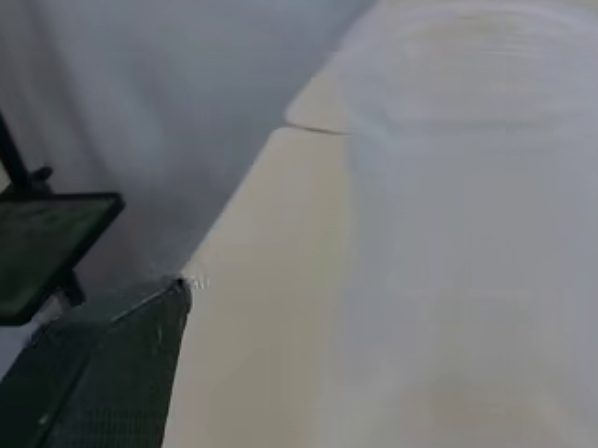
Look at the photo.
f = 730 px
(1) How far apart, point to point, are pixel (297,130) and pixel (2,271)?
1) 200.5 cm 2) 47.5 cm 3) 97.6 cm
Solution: 2
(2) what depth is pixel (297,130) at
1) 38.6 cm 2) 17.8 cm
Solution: 1
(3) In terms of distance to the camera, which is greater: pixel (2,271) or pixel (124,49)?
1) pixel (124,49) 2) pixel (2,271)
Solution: 1
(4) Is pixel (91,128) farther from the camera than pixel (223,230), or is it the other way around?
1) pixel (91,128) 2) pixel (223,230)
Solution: 1
